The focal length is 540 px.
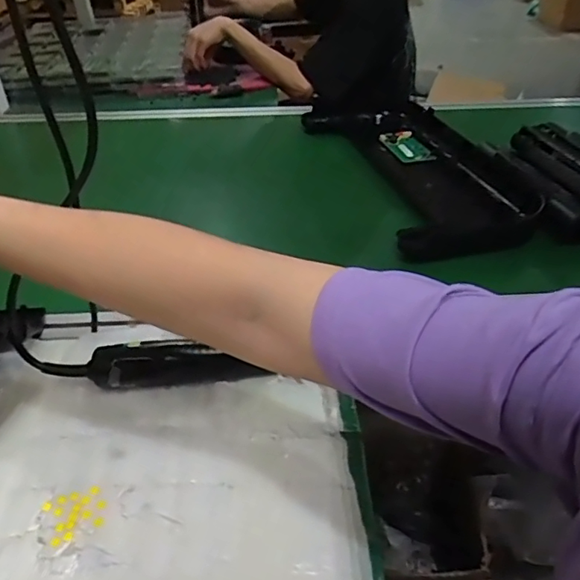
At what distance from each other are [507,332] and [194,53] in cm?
115.0

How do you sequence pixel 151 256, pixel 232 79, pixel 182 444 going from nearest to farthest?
1. pixel 151 256
2. pixel 182 444
3. pixel 232 79

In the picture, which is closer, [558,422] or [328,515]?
[558,422]

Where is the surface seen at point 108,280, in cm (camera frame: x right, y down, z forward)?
(-11.6, -0.6, 34.5)

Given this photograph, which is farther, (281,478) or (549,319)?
(281,478)

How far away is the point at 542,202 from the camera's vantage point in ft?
2.170

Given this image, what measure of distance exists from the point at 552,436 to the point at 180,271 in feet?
0.725

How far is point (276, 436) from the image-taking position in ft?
1.456

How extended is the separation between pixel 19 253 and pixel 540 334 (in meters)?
0.316

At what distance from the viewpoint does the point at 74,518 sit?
39.0 centimetres

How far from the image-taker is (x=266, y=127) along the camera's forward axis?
1017 millimetres

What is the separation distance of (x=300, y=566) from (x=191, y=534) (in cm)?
8.0

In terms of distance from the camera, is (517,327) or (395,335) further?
(395,335)

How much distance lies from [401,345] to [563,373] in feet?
0.257

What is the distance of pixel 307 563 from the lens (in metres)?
0.364

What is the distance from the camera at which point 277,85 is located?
3.919 ft

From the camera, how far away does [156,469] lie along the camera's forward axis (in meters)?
0.420

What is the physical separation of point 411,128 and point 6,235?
2.511 ft

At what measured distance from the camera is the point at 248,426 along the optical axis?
45.0 cm

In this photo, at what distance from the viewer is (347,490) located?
1.349 feet

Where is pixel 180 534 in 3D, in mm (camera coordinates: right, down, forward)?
(-77, 173, 381)

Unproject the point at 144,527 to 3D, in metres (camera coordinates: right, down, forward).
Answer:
(-0.104, 0.169, 0.383)

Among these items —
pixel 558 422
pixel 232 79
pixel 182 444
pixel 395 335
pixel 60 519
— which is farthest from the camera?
pixel 232 79
